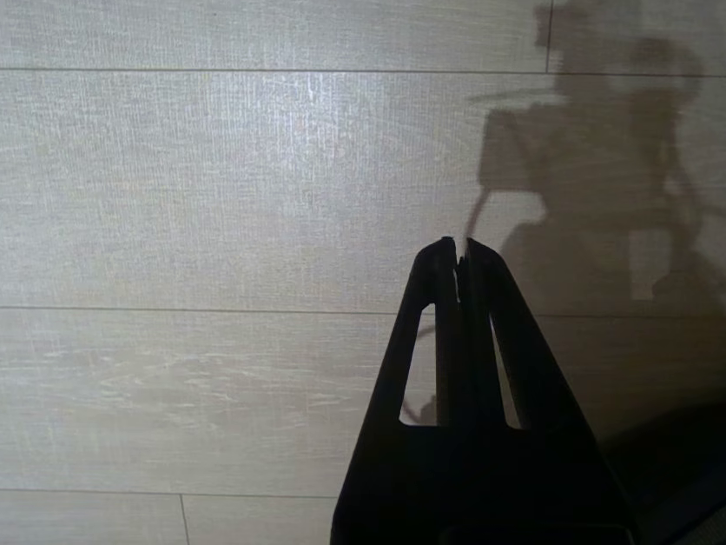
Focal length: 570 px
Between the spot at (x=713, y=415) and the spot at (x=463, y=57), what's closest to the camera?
spot at (x=463, y=57)

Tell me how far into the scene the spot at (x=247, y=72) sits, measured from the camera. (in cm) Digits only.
43.6

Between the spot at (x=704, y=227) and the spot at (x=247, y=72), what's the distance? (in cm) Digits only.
38.2

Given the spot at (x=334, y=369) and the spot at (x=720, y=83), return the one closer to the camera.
spot at (x=720, y=83)

